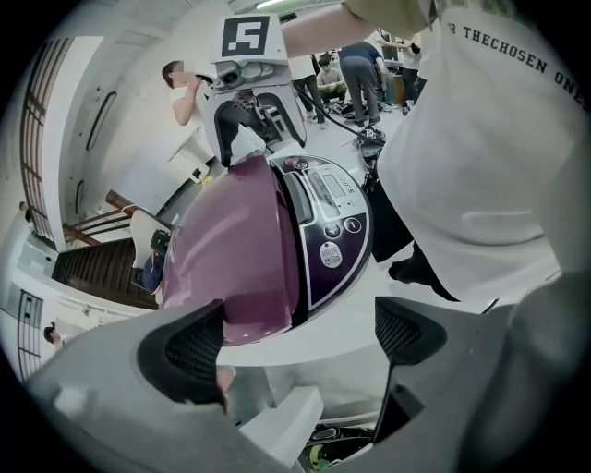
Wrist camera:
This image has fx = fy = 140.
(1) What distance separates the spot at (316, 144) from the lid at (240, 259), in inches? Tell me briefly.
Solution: I get 85.6 inches.
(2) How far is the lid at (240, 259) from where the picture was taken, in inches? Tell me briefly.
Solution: The depth is 3.9 inches.
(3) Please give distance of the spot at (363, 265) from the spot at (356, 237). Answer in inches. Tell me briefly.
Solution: Estimated: 1.0 inches.
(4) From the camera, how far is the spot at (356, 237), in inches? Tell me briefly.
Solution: That's 4.5 inches.
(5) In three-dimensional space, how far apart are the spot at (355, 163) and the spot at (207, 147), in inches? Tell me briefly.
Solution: roughly 108.2 inches
